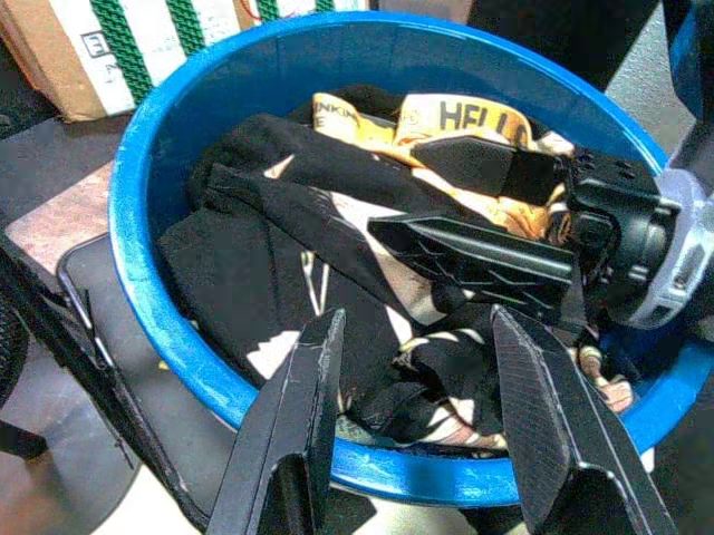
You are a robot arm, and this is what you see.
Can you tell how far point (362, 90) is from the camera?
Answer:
about 0.328m
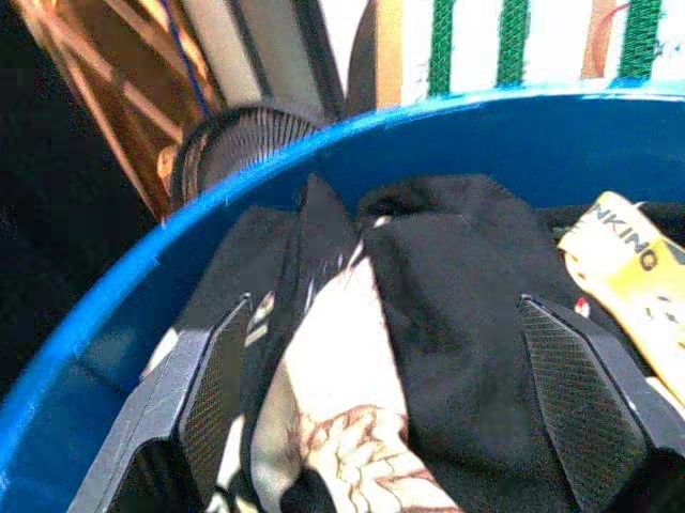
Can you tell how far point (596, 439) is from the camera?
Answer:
about 0.077m
